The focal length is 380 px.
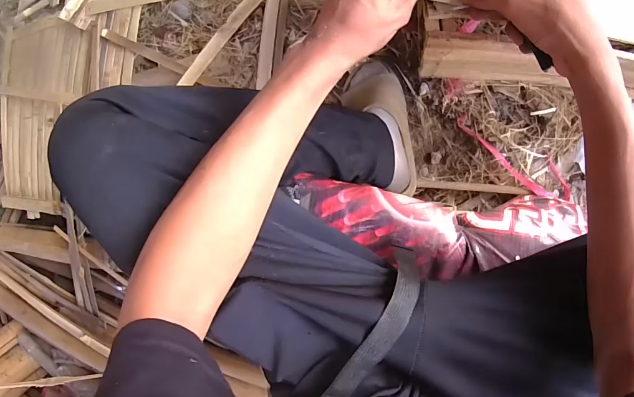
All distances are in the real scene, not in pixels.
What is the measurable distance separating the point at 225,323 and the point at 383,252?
0.215 m

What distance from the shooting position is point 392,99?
24.52 inches

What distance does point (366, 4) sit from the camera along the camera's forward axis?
0.269 meters

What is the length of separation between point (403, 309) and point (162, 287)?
0.194 metres

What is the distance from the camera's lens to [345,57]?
293 millimetres

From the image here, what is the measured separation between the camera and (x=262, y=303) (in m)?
0.312

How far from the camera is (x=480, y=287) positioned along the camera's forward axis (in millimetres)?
318

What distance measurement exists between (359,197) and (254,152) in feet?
0.663

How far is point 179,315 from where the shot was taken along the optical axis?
0.792 ft

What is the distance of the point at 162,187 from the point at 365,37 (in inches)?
8.02

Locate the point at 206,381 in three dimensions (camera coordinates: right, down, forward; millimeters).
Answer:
(-75, 119, 226)

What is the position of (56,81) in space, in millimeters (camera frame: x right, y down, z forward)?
(-619, -291, 727)

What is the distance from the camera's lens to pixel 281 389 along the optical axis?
370mm

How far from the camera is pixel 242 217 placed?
10.91 inches

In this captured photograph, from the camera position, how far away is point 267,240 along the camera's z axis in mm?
336

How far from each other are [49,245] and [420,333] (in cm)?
93.0

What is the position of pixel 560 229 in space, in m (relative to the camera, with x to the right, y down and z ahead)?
(0.319, 0.034, 0.430)
